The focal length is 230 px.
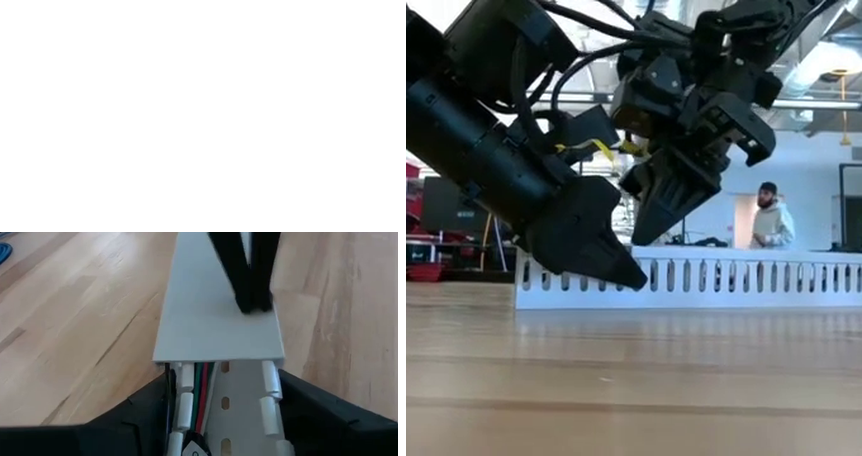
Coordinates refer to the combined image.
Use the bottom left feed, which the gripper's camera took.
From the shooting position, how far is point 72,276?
22.4 centimetres

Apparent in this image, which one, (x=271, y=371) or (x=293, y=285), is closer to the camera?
(x=271, y=371)

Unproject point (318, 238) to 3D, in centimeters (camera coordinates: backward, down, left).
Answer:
(-19.8, -9.4, -10.6)

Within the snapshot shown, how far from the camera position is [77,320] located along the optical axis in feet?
0.610

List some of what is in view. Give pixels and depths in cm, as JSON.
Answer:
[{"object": "flat white cover", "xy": [219, 297], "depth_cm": 10.4}]

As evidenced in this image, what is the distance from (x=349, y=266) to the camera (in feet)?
0.564

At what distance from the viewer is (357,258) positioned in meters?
0.176

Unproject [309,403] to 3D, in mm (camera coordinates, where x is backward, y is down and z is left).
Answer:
(-73, 19, -36)

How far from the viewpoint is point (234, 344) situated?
9.1 centimetres

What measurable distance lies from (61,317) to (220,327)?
0.157m

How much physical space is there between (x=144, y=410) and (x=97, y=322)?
135 mm

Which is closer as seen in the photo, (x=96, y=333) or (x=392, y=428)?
(x=392, y=428)

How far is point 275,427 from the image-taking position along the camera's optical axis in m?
0.079

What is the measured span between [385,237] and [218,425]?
20.8 centimetres

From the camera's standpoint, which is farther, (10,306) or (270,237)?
(10,306)

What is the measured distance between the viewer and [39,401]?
0.484 feet

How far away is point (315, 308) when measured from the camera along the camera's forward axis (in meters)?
0.154

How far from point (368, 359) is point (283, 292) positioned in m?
0.071
